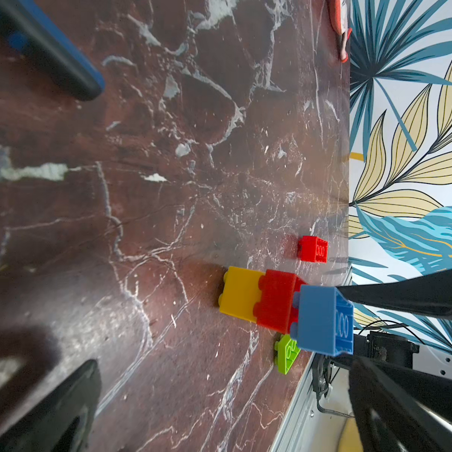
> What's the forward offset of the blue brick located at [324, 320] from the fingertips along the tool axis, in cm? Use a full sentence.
Ignoring sideways offset, the blue brick located at [324, 320] is ahead of the fingertips along the gripper's pointing direction by 3.4 cm.
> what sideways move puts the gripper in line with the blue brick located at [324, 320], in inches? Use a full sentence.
The horizontal offset in the image from the tool tip to the blue brick located at [324, 320] is 2.0 in right.
